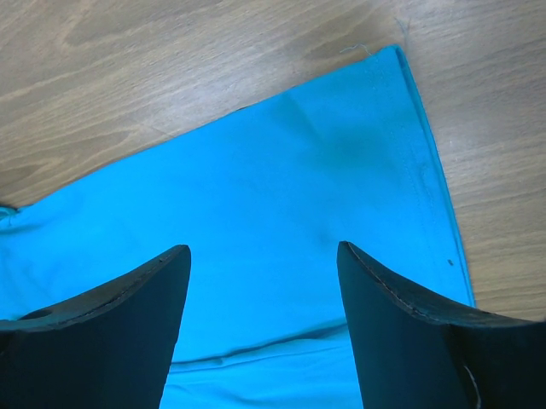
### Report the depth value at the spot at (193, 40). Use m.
It's 0.215m away.

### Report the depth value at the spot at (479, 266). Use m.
It's 0.233m away.

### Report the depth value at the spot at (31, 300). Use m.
It's 0.372m away.

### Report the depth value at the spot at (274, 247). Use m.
It's 0.270m away.

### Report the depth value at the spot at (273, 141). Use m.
It's 0.231m away.

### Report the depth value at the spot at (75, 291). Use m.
It's 0.351m away.

